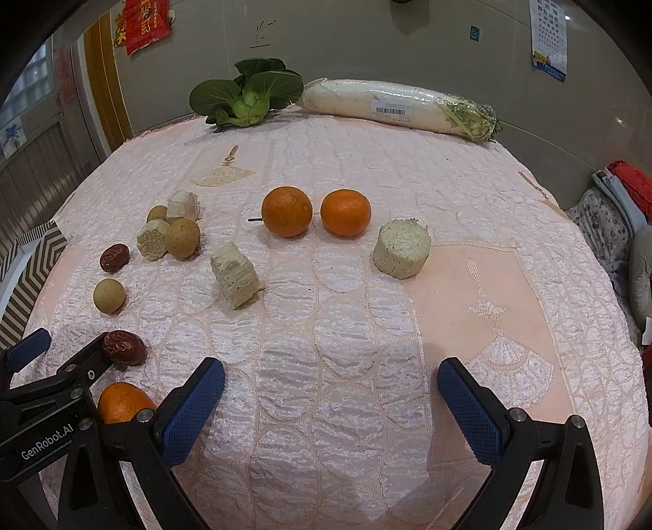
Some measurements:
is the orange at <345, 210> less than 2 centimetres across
No

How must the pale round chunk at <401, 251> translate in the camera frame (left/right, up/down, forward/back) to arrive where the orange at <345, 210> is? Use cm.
3 centimetres left, then 3 centimetres up, then 2 centimetres forward

